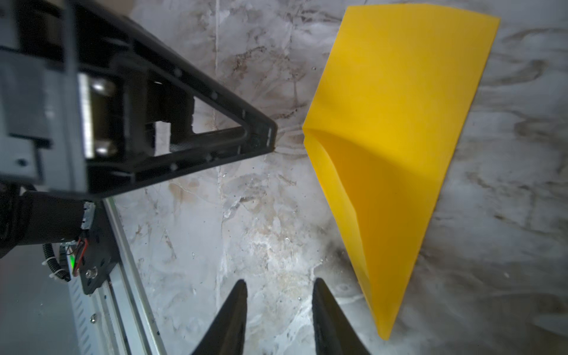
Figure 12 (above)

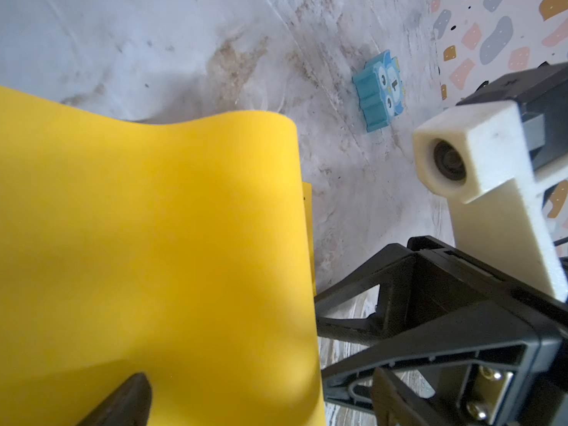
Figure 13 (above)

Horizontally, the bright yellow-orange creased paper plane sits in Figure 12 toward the right.
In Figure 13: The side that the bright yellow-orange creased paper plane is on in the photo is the left.
